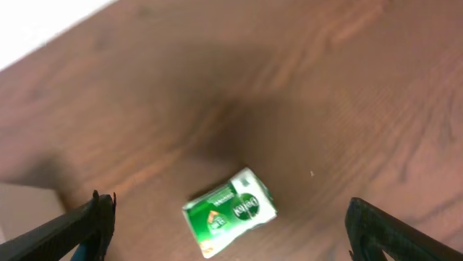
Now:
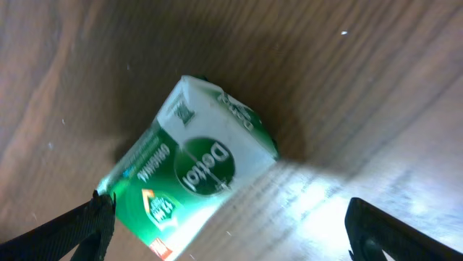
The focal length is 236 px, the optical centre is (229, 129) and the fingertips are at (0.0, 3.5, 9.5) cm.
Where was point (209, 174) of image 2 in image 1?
[247, 210]
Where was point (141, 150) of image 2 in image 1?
[220, 192]
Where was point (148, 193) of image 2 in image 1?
[215, 213]
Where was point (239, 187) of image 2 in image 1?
[258, 222]
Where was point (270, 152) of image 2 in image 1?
[274, 210]
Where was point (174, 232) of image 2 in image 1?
[219, 237]
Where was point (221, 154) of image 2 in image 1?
[254, 203]
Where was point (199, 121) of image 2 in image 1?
[250, 187]
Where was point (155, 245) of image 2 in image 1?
[204, 243]
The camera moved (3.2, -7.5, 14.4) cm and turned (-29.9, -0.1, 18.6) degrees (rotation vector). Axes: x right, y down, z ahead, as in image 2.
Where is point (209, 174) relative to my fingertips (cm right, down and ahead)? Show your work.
In image 1: (247, 210)
Lens distortion: small
With the camera's turn undone = (247, 210) rotated by (29.9, 0.1, -18.6) degrees = (251, 76)
Parallax in y = 76 - 174 = -98 px
Pixels from centre = 76 - 129 = -53 px
Depth = (focal length × move down - pixels from centre × move ahead) / parallax = (236 × (-7.5) - (-53) × 14.4) / (-98) = (-1770 - (-763.2)) / (-98) = -1006.8 / (-98) = 10.3 cm
Right of the camera = (x - centre x) × depth / focal length = (209 - 229) × 10.3 / 236 = -0.9 cm
Down from the camera = (y - centre y) × depth / focal length = (174 - 129) × 10.3 / 236 = 2.0 cm
Offset = (right, down, depth) - fingertips = (-0.9, 2.0, 10.3) - (0.0, 3.5, 9.5) = (-0.9, -1.5, 0.8) cm
Between the fingers? maybe
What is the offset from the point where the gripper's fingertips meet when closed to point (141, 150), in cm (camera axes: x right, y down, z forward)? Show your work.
In image 1: (220, 192)
Lens distortion: small
With the camera's turn undone = (220, 192) rotated by (29.9, 0.1, -18.6) degrees = (221, 68)
Parallax in y = 68 - 150 = -82 px
Pixels from centre = 68 - 129 = -61 px
Depth = (focal length × move down - pixels from centre × move ahead) / parallax = (236 × (-7.5) - (-61) × 14.4) / (-82) = (-1770 - (-878.4)) / (-82) = -891.6 / (-82) = 10.9 cm
Right of the camera = (x - centre x) × depth / focal length = (141 - 229) × 10.9 / 236 = -4.1 cm
Down from the camera = (y - centre y) × depth / focal length = (150 - 129) × 10.9 / 236 = 1.0 cm
Offset = (right, down, depth) - fingertips = (-4.1, 1.0, 10.9) - (0.0, 3.5, 9.5) = (-4.1, -2.5, 1.4) cm
Between the fingers? no
